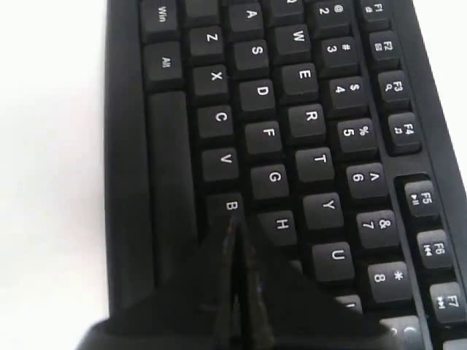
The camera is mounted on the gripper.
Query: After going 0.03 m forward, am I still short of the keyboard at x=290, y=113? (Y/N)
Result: Y.
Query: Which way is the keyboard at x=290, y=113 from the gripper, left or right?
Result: Right.
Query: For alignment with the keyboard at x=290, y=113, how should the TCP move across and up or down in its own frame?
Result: Right 0.023 m, then up 0.039 m.
